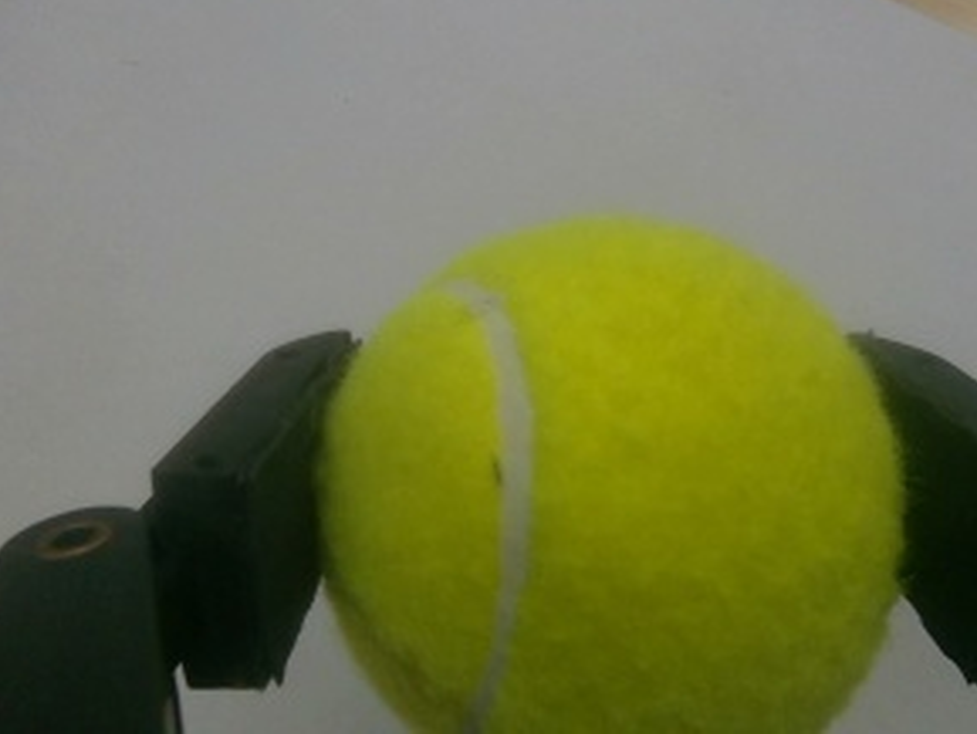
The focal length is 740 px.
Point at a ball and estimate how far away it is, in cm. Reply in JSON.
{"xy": [613, 492], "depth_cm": 6.3}
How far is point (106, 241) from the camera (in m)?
0.210
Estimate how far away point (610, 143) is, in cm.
25.6
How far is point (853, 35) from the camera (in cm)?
31.5
